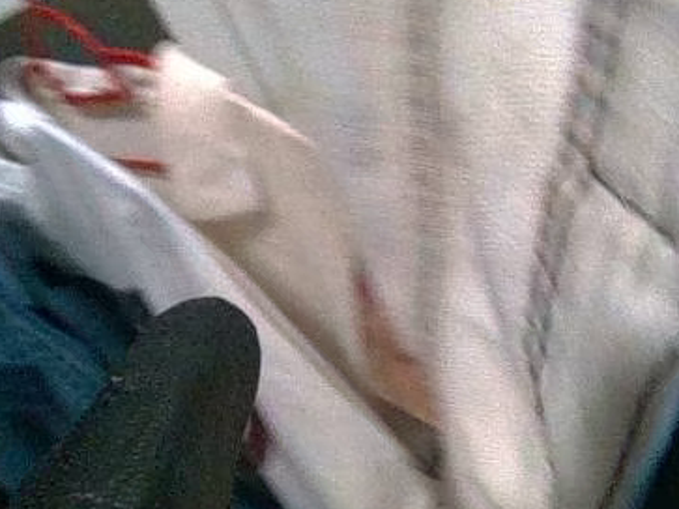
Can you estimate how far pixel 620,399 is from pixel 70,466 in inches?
2.0
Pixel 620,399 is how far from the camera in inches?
2.9
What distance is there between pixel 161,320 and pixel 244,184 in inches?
12.2
